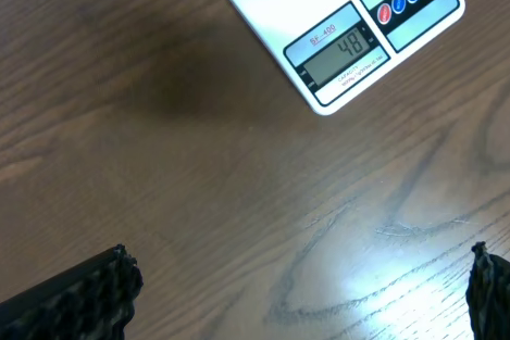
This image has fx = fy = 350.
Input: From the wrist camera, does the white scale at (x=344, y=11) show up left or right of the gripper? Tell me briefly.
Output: In this image, the white scale at (x=344, y=11) sits on the gripper's right.
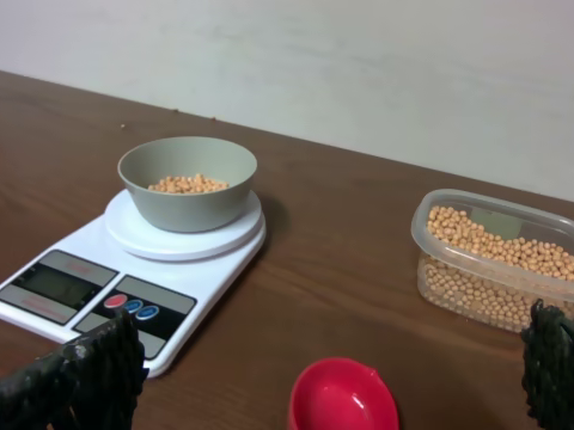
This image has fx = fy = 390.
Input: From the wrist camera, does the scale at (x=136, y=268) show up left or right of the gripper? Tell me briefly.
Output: In this image, the scale at (x=136, y=268) sits on the gripper's left.
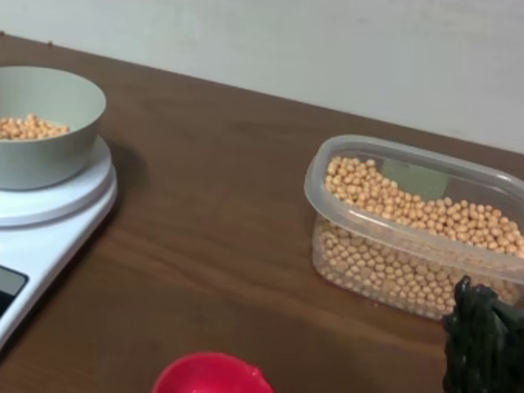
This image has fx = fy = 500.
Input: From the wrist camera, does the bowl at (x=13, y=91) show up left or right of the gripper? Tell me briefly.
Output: In this image, the bowl at (x=13, y=91) sits on the gripper's left.
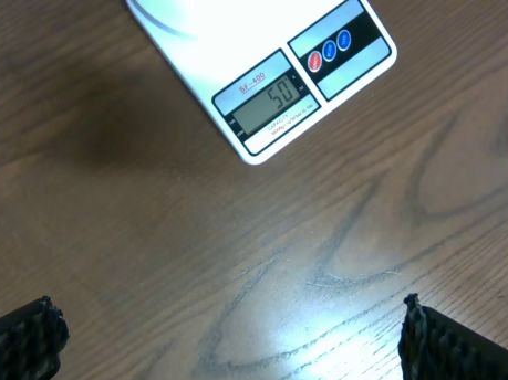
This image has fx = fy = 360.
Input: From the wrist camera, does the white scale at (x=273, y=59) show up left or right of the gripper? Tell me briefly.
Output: In this image, the white scale at (x=273, y=59) sits on the gripper's right.
